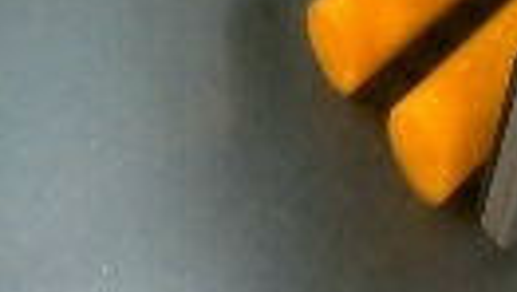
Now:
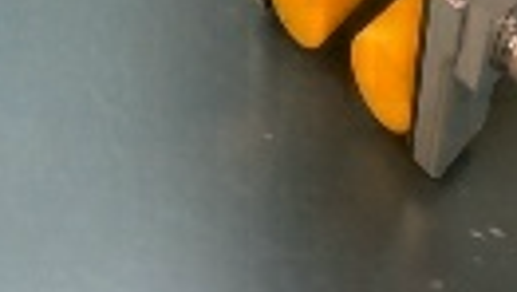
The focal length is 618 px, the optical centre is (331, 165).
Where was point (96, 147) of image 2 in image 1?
[213, 146]
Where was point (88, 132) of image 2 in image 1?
[205, 130]
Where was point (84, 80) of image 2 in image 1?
[202, 81]
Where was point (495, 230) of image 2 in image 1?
out of view
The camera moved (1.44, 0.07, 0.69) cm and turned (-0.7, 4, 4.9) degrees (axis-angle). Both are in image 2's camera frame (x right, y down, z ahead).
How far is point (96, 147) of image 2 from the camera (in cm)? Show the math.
Match in image 1: (213, 146)
Lens distortion: small
Corrected for the turn = (213, 146) rotated by (0.7, -4, -4.9) degrees = (166, 150)
Shift in x = 166 - 96 = 70 px
Pixels from centre = 166 - 331 = -165 px
Depth = (focal length · move right - pixels from centre · move ahead) / shift = (618 · 1.44 - (-165) · 0.69) / 70 = (889.92 - (-113.85)) / 70 = 1003.77 / 70 = 14.3 cm
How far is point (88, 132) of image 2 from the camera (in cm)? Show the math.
Match in image 1: (205, 130)
Lens distortion: small, but non-square pixels can throw off triangulation
Depth by eye ≈ 14.3 cm
